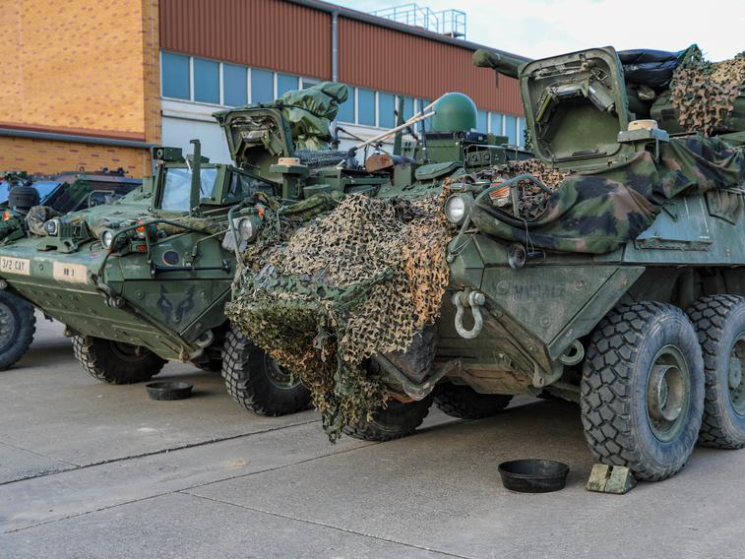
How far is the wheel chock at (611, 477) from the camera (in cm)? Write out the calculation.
Opposite edges: (588, 477), (636, 482)
Real size ≈ 27.1 cm
Size in pixels = √((636 − 588)² + (482 − 477)²) = 48 px
Focal length ≈ 960 px
Depth = focal length × real size ÷ size in pixels = 960 × 27.1 ÷ 48 = 542.0 cm
